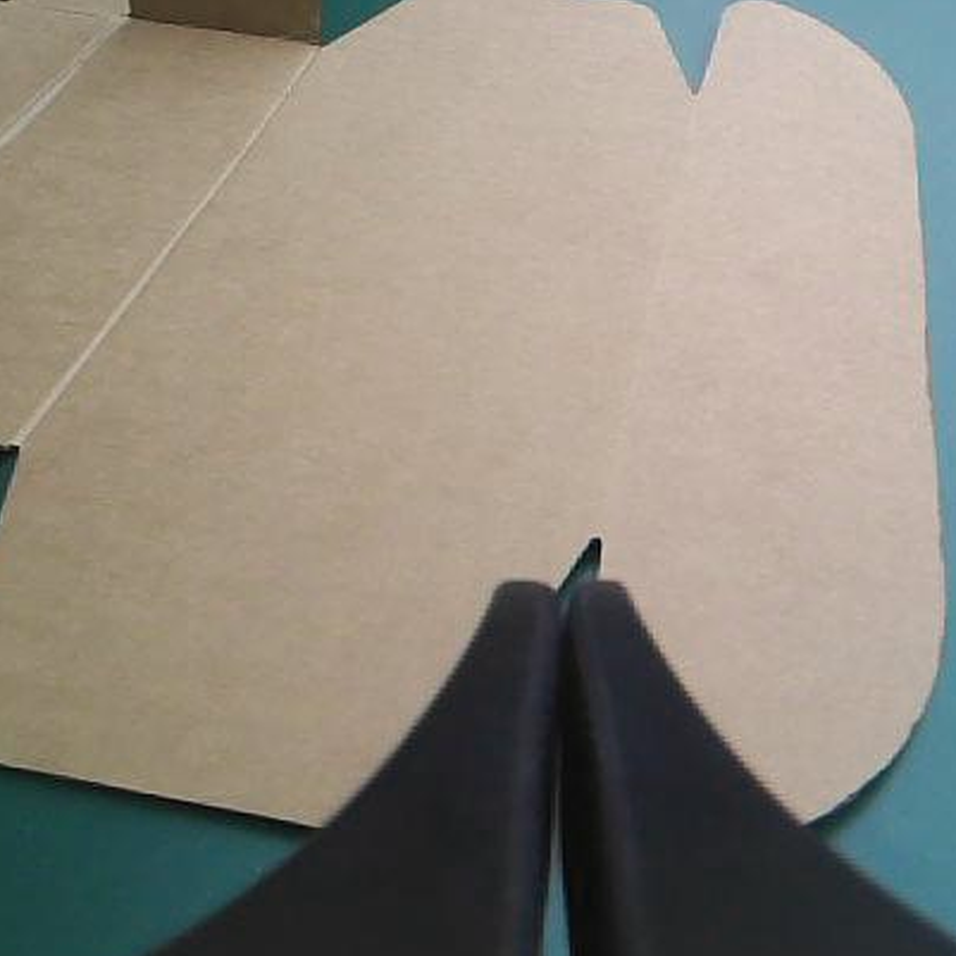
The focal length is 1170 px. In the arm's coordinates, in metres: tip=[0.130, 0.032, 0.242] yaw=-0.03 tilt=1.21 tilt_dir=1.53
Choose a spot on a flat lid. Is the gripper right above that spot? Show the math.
Flat lid: pixel (506, 315)
Going straight down, the gripper lands: below the image
Gap right in the image ≈ -0.011 m
Gap up in the image ≈ 0.255 m
Image right, in the arm's axes = (cos(yaw), sin(yaw)) = (cos(-0.03), sin(-0.03)) = (1.000, -0.030)
Image up, in the arm's axes = (-sin(yaw), cos(yaw)) = (0.030, 1.000)
Move = gap right × image right + gap up × image up = -0.011 × (1.000, -0.030) + 0.255 × (0.030, 1.000) = (-0.003, 0.255) m
New position = tip + move = (0.130, 0.032) + (-0.003, 0.255) = (0.127, 0.287) m
Length of the move = √((-0.003)² + 0.255²) = 0.255 m
Lined up (within 0.02 m)? 0.255 ≥ 0.02, so no
